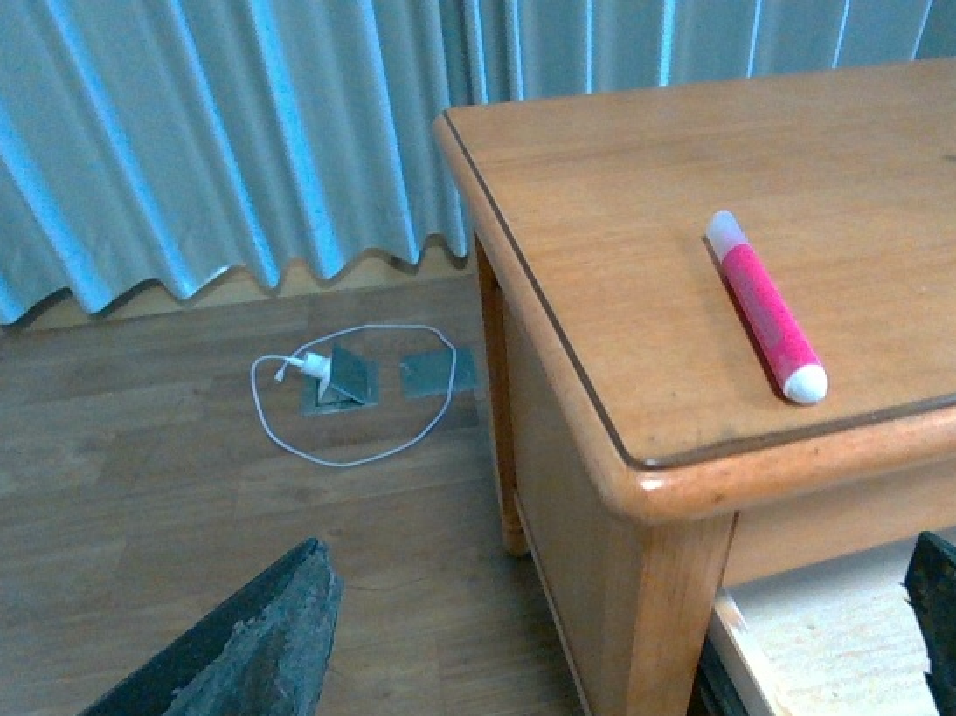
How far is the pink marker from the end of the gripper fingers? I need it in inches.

About 7.0 inches.

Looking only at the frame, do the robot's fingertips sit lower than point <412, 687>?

No.

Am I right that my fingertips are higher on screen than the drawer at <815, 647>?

Yes.

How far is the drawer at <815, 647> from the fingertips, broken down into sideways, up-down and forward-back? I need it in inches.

5.8 inches to the right, then 9.4 inches down, then 8.1 inches forward.

